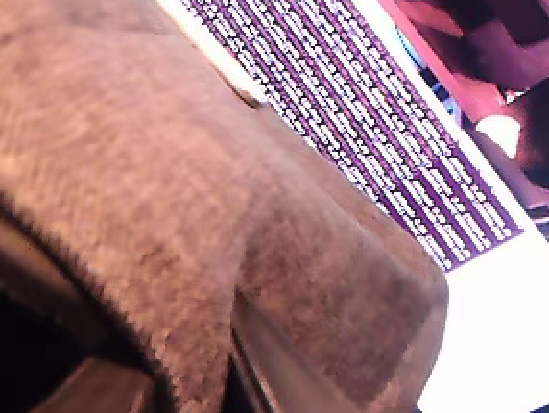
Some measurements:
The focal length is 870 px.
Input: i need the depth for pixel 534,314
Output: ~59.3 centimeters.
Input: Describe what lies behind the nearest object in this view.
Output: Behind it is a bright white area with a purple block of repeated lines of pale text, with dark and reddish shapes beyond.
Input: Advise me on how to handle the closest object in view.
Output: It looks soft and textured, so use a gentle but secure grip and check what it is before pulling on it.
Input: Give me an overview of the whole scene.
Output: A brown, textured object fills much of the left and centre of this blurry close-up. Behind it is a tilted white area with a purple panel covered in rows of text that is hard to read. Dark, reddish and pinkish shapes show in the upper right corner.
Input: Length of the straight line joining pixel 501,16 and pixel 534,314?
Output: ~19.4 centimeters.
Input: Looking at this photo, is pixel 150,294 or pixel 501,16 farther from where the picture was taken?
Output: Pixel 501,16.
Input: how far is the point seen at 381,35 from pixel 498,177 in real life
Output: ~11.7 centimeters.
